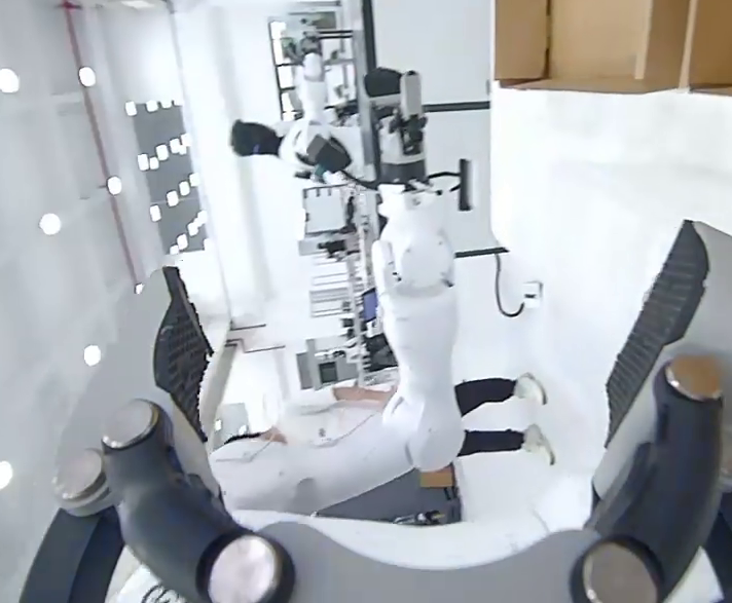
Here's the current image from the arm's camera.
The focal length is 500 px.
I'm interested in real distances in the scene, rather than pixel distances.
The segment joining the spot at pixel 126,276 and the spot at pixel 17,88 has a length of 2.4 metres.
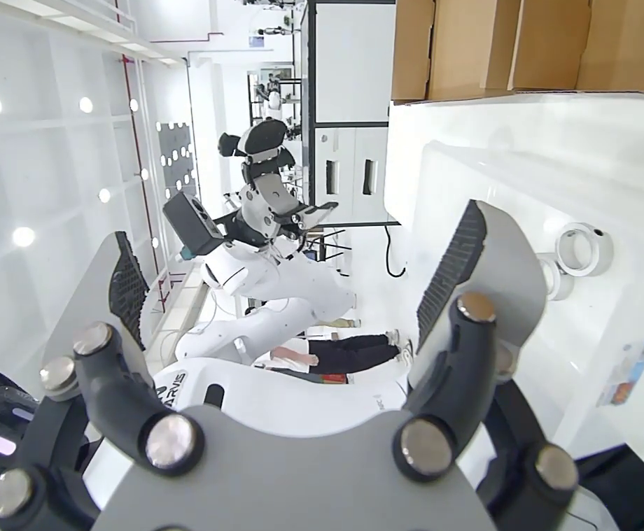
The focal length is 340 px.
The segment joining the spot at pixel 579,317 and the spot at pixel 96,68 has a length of 6.7 metres.
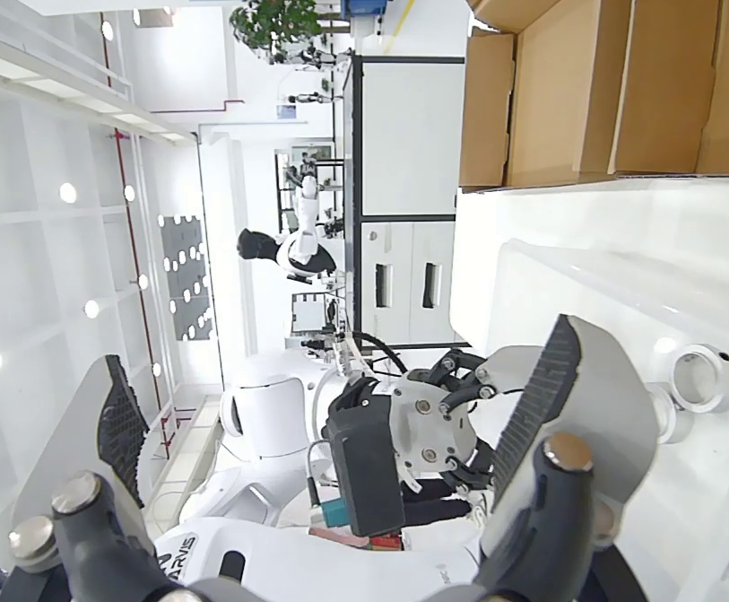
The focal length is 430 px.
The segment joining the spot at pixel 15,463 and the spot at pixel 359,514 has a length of 5.4 metres.
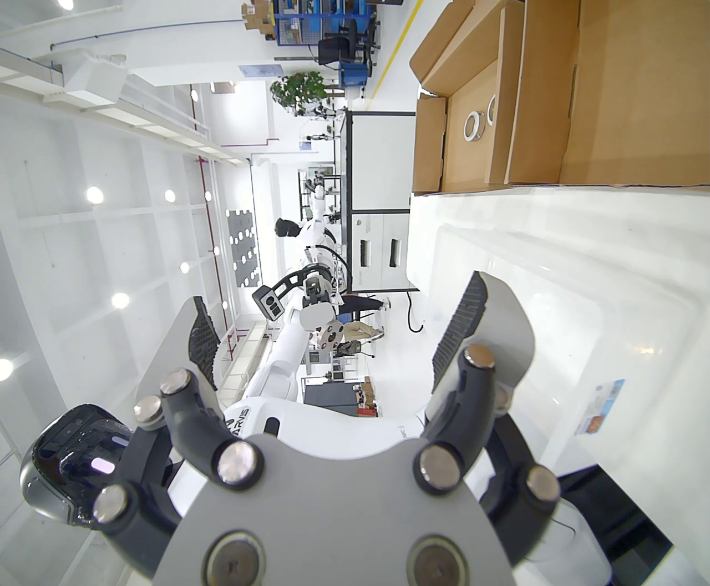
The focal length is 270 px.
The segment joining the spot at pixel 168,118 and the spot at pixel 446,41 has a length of 5.6 metres.
